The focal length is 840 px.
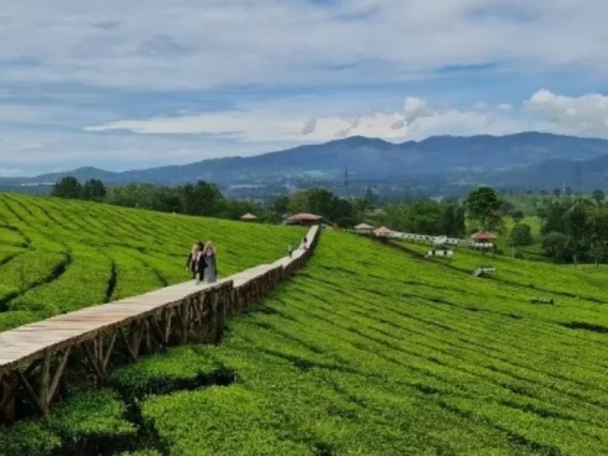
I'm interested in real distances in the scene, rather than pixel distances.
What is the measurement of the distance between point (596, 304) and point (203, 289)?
49.9 metres

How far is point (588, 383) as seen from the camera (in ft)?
110

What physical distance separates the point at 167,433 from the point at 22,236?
46.7 meters

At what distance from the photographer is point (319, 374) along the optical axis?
92.3 feet

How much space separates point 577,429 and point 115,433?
45.5 ft

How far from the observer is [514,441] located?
2323 cm

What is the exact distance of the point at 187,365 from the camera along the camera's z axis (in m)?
26.8

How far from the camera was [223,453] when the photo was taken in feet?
62.7

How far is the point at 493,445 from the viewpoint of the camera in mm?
22580

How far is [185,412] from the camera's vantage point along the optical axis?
21961 millimetres

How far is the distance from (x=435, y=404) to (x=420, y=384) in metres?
2.29

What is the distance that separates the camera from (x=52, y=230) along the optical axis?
71701 mm

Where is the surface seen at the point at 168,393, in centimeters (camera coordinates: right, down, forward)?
(-393, 479, 2435)

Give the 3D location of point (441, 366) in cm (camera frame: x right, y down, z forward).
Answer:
(542, 543, 3306)

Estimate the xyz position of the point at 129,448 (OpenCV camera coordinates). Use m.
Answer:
(-4.10, 5.16, 19.75)

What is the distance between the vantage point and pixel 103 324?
24.2 meters

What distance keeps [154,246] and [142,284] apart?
27.9 meters

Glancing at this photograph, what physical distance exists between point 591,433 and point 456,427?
4.67 meters

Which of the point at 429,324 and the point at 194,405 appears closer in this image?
the point at 194,405

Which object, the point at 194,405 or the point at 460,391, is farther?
the point at 460,391

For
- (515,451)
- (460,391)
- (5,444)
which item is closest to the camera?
(5,444)

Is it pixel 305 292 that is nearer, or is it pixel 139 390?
pixel 139 390

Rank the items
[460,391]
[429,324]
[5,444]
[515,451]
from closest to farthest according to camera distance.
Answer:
[5,444], [515,451], [460,391], [429,324]
